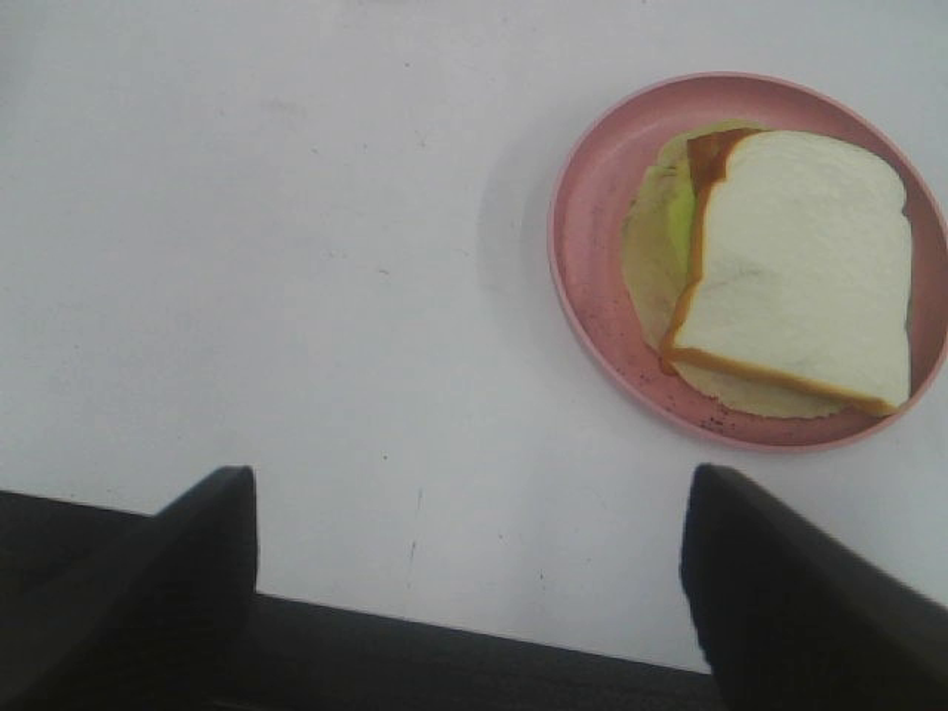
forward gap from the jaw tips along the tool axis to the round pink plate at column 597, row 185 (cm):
30.3
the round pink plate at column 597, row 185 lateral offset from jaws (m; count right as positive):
0.074
